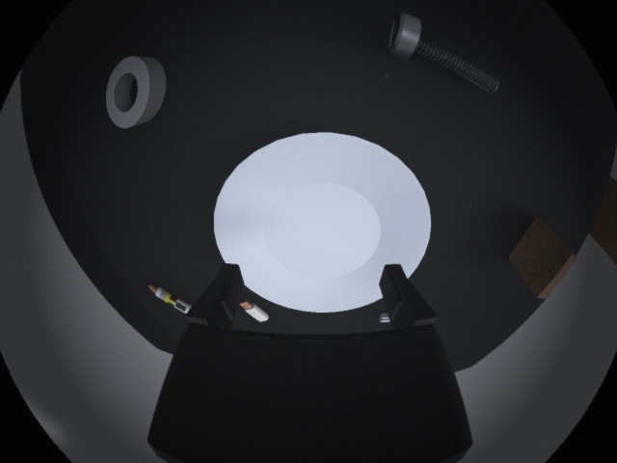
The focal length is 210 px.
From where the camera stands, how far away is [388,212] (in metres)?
0.147

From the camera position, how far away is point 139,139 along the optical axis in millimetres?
124

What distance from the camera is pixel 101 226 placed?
0.187 metres

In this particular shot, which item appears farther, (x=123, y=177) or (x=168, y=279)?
(x=168, y=279)

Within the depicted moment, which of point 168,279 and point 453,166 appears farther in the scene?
point 168,279

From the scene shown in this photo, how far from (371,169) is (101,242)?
0.382 meters

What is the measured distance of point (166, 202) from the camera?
161 millimetres

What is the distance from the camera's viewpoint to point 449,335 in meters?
0.292

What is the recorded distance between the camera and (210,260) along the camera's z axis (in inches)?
7.91

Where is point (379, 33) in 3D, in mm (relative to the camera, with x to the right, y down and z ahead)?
(44, -123, 80)

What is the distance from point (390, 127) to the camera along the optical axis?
4.63 inches

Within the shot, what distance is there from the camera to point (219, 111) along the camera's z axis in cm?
11.6

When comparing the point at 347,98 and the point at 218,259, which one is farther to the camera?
the point at 218,259

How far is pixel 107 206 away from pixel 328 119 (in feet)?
0.889

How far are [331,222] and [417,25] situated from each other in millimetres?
148

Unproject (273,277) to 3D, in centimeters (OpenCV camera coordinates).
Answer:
(-3.4, 4.4, 19.2)

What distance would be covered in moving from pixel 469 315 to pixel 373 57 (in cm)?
38.0
